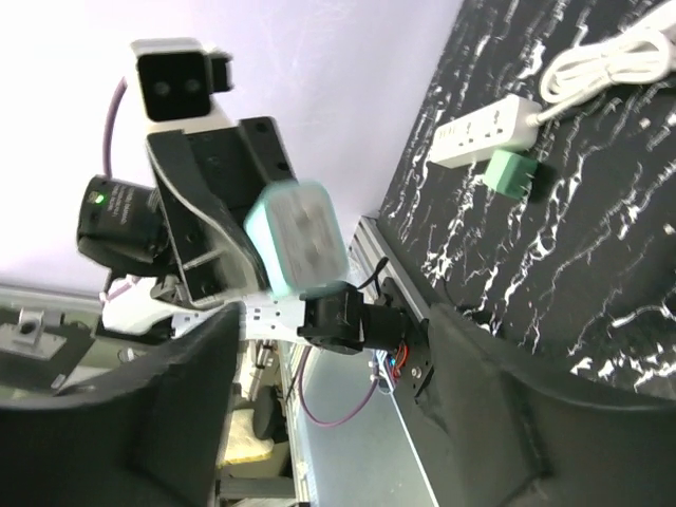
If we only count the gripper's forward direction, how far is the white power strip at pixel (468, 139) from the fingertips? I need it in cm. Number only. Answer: 33.9
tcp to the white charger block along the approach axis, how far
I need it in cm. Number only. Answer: 2.3
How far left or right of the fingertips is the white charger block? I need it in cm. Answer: 1.6 left
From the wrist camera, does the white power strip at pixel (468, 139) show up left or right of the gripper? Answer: right
